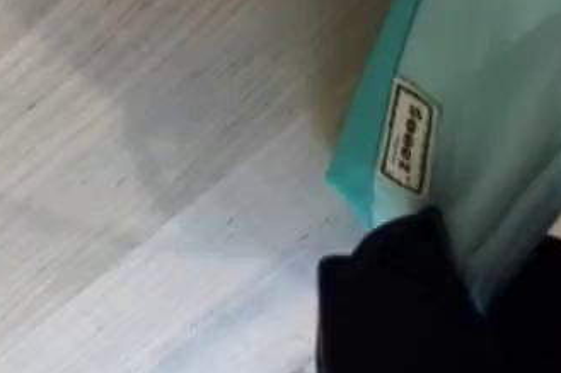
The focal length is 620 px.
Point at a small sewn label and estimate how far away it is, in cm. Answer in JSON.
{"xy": [408, 135], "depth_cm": 18.9}
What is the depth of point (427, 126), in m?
0.18
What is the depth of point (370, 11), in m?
0.22
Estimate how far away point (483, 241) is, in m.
0.17
